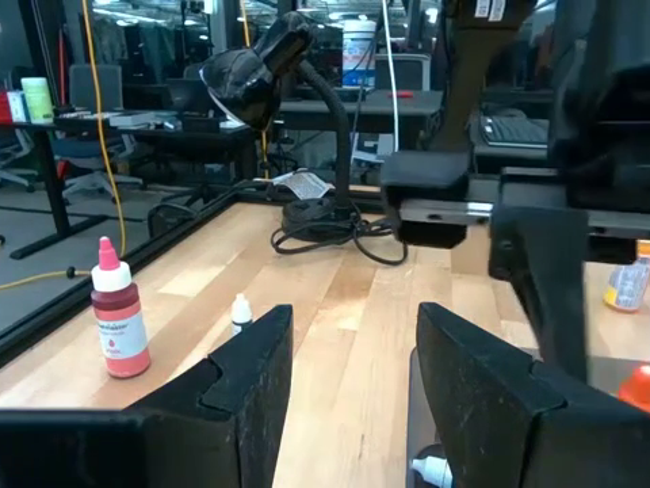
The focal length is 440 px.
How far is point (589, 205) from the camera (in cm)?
16.5
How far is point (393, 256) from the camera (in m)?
0.60
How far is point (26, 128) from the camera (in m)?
2.21
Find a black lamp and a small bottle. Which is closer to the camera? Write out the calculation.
Black lamp: at (241, 73), depth ≈ 61.0 cm
Small bottle: at (115, 302), depth ≈ 34.0 cm
Comparison: 34.0 < 61.0
Closer to the camera: small bottle
